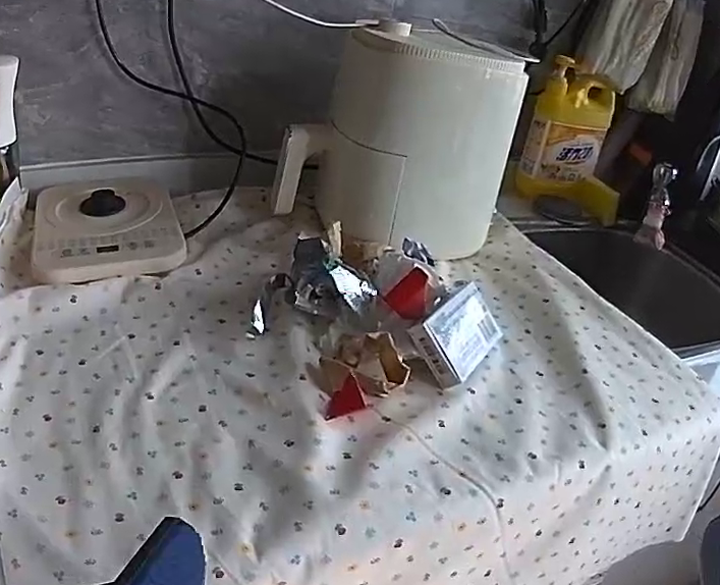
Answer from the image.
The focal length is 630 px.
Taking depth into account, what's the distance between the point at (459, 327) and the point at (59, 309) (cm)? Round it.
~38 centimeters
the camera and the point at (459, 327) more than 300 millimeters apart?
Yes
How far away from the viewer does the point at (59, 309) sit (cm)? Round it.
~55 centimeters
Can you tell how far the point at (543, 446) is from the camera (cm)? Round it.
~49 centimeters
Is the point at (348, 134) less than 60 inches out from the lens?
Yes
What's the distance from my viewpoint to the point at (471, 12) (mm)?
~853 millimeters
